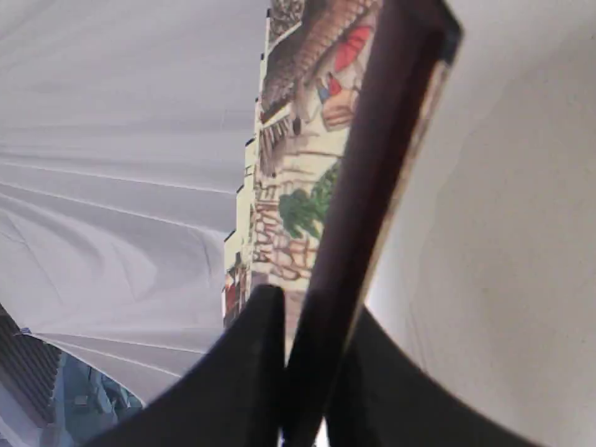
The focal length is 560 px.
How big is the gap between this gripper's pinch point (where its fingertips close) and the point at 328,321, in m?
0.04

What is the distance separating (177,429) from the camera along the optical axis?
0.214ft

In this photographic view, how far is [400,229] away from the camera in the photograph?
0.42 m

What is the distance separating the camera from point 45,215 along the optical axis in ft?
5.33

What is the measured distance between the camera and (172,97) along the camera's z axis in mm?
1350

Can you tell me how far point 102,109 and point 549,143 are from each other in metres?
1.29

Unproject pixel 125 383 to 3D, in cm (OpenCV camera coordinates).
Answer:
(-75.3, 69.6, 253.0)

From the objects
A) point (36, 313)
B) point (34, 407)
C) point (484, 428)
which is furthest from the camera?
point (34, 407)

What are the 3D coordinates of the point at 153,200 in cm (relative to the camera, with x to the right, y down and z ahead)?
(-41.3, -6.7, 161.4)

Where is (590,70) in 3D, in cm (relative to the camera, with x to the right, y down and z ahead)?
(10.3, -5.4, 19.5)

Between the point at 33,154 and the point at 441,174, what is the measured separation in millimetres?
1354

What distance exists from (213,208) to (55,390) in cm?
478.2

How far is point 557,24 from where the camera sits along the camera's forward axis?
21.3 centimetres

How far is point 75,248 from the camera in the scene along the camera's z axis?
5.782ft

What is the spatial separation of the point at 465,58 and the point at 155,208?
1.44m

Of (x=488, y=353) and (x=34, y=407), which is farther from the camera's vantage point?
(x=34, y=407)

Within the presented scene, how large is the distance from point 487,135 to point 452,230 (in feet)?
0.22

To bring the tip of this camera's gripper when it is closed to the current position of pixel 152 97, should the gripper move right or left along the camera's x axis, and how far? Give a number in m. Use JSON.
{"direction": "left", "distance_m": 0.351}

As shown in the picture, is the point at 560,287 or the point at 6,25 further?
the point at 6,25

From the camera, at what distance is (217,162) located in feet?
4.99

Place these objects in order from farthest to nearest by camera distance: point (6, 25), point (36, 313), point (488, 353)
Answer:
point (36, 313)
point (6, 25)
point (488, 353)

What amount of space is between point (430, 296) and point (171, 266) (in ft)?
5.25

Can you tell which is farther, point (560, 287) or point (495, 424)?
point (560, 287)

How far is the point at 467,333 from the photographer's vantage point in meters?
0.31

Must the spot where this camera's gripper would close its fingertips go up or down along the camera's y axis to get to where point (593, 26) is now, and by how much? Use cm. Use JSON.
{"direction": "up", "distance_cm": 9.1}

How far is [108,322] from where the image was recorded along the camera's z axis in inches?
85.49

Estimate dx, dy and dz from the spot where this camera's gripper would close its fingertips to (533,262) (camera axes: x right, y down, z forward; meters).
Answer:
(0.097, -0.006, 0.114)
